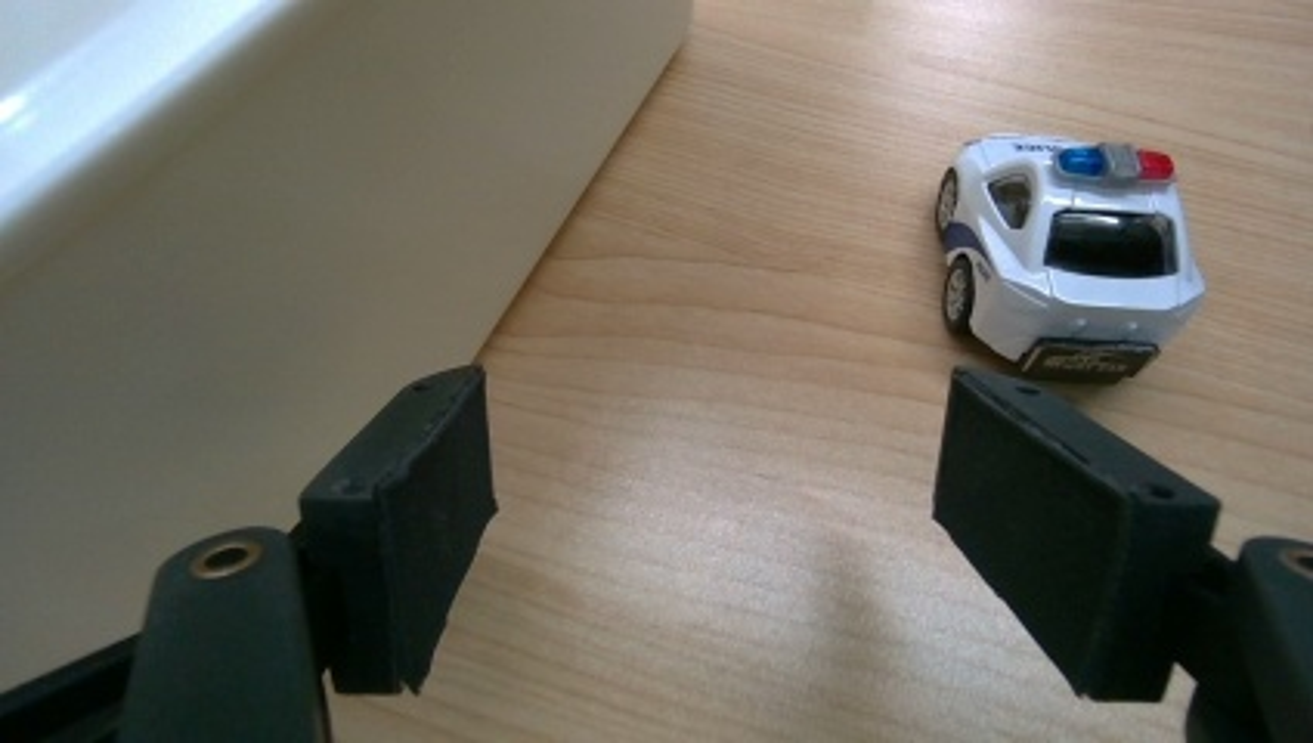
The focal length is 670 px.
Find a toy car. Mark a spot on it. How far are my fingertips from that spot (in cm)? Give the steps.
Where the fingertips would meet: at (708, 422), depth ≈ 11.2 cm
Toy car: at (1073, 286), depth ≈ 12.4 cm
Ahead = object depth - fingertip depth = 12.4 - 11.2 = 1.2 cm
Right of the fingertips ≈ 6.9 cm
Down from the fingertips ≈ -2.4 cm
Distance = sqrt(ahead^2 + right^2 + down^2) = sqrt(1.2^2 + 6.9^2 + (-2.4)^2) = 7.4 cm
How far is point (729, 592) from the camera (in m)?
0.12
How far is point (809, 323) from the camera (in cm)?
15.4
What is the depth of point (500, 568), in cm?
12.8
